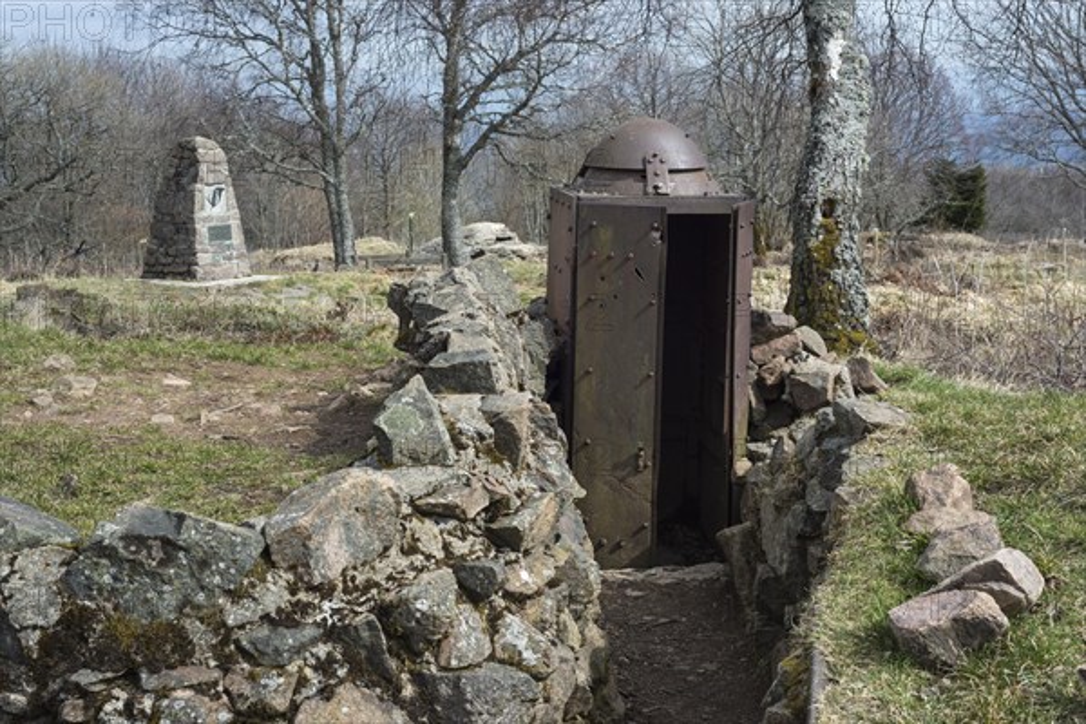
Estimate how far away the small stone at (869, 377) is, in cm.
748.0
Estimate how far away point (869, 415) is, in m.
5.742
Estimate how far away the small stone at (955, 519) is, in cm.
447.3
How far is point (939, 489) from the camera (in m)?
4.656
